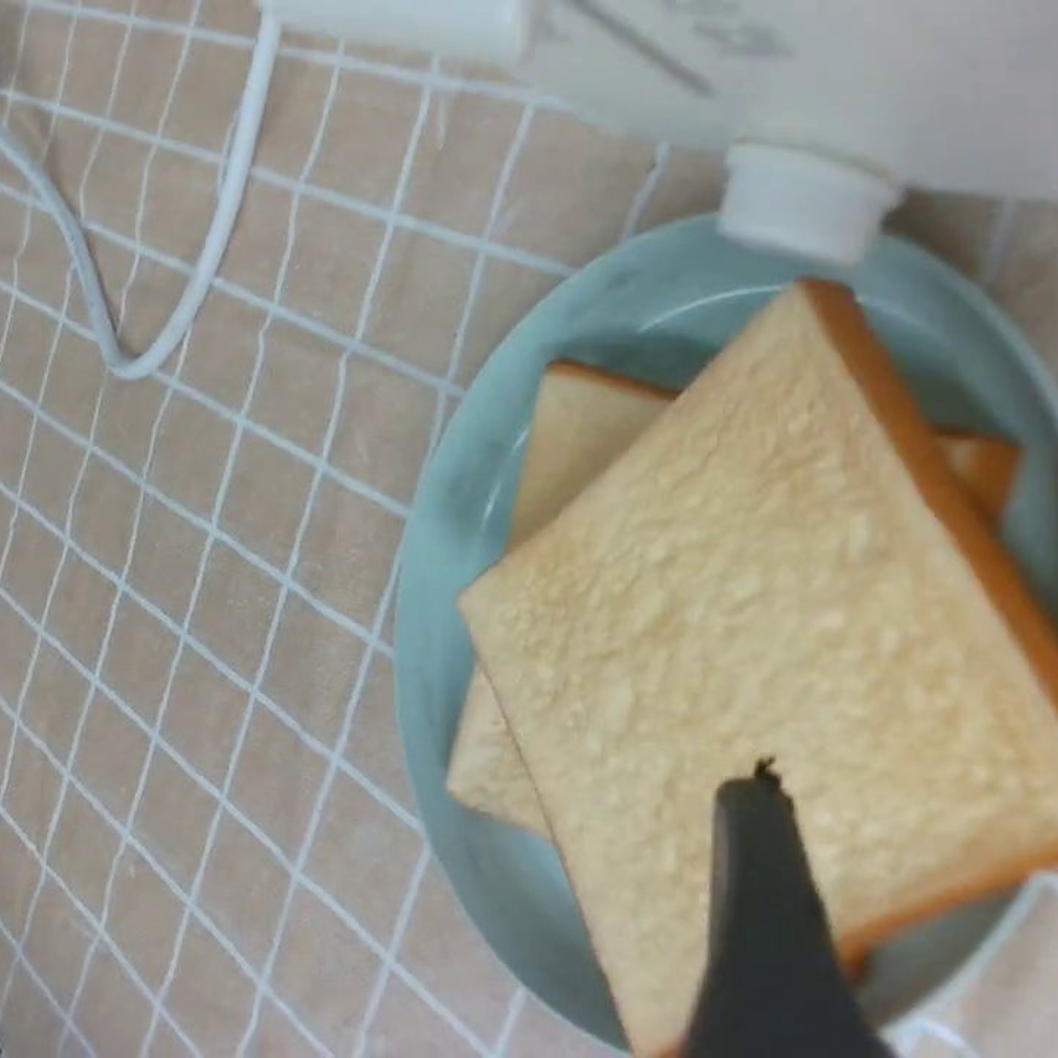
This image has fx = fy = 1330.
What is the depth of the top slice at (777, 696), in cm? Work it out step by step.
True size: about 11.0 cm
Endpoints: (645, 430), (894, 929)
Apparent size = sqrt((894 - 645)^2 + (929 - 430)^2) = 558 px
Depth = focal length * true size / apparent size = 1330 * 11.0 / 558 = 26.2 cm
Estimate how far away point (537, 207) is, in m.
0.370
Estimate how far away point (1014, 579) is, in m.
0.235
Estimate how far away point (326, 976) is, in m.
0.419
